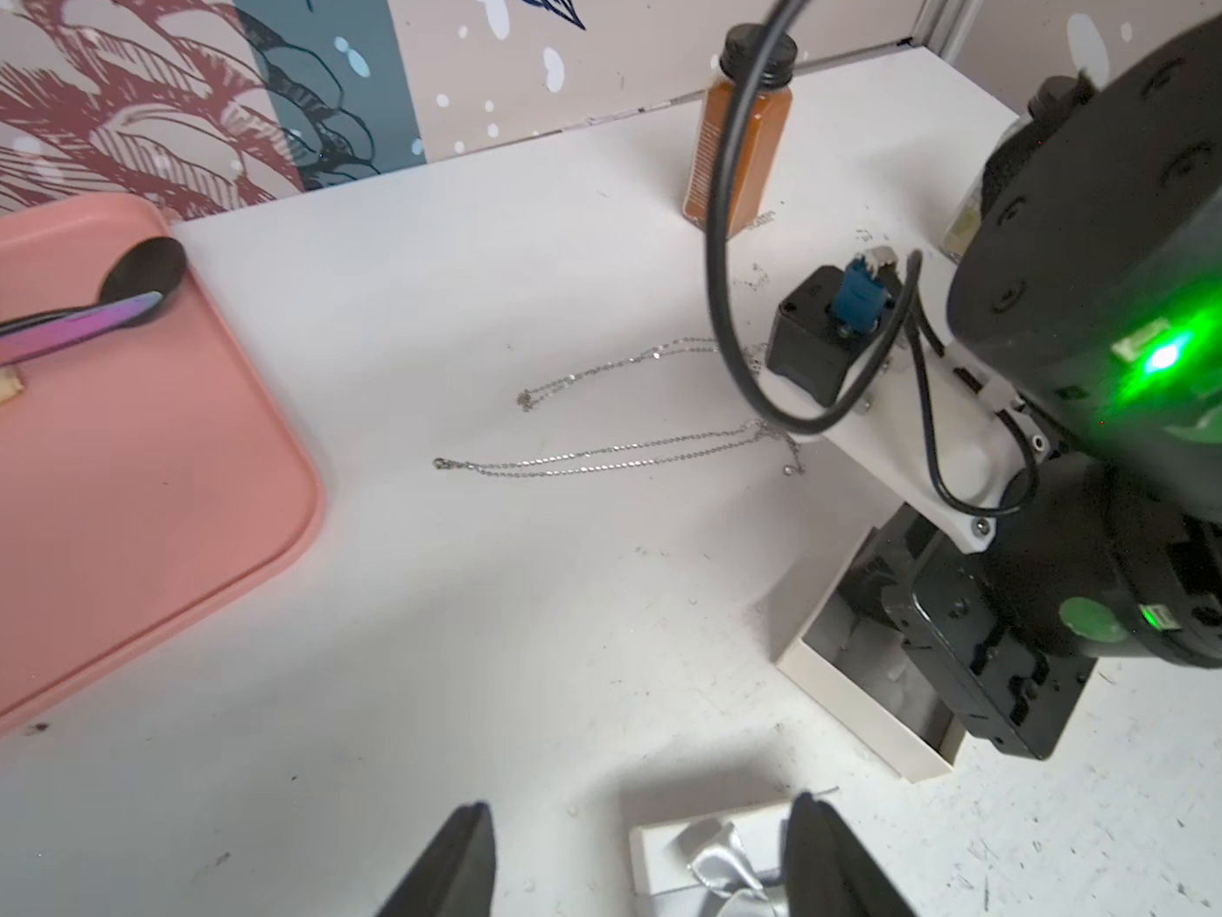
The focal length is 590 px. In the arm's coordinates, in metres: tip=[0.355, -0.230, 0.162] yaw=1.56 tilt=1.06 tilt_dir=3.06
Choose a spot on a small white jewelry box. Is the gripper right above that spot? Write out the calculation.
Small white jewelry box: at (865, 706)
Where the gripper would land: (586, 875)
Gap right in the picture ~ 0.111 m
Gap up in the picture ~ 0.056 m
Picture right, in the arm's axes = (cos(yaw), sin(yaw)) = (cos(1.56), sin(1.56)) = (0.011, 1.000)
Picture up, in the arm's axes = (-sin(yaw), cos(yaw)) = (-1.000, 0.011)
Move = gap right * picture right + gap up * picture up = 0.111 * (0.011, 1.000) + 0.056 * (-1.000, 0.011) = (-0.055, 0.112) m
Target = tip + move = (0.355, -0.230) + (-0.055, 0.112) = (0.300, -0.118) m
Length of the move = sqrt((-0.055)**2 + 0.112**2) = 0.125 m
Lined up (within 0.02 m)? 0.125 >= 0.02, so no
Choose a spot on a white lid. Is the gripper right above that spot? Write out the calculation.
White lid: at (712, 890)
Where the gripper would land: (586, 875)
Gap right in the picture ~ 0.037 m
Gap up in the picture ~ -0.005 m
Picture right, in the arm's axes = (cos(yaw), sin(yaw)) = (cos(1.56), sin(1.56)) = (0.011, 1.000)
Picture up, in the arm's axes = (-sin(yaw), cos(yaw)) = (-1.000, 0.011)
Move = gap right * picture right + gap up * picture up = 0.037 * (0.011, 1.000) + (-0.005) * (-1.000, 0.011) = (0.005, 0.037) m
Target = tip + move = (0.355, -0.230) + (0.005, 0.037) = (0.360, -0.193) m
Length of the move = sqrt(0.005**2 + 0.037**2) = 0.037 m
Lined up (within 0.02 m)? 0.037 >= 0.02, so no
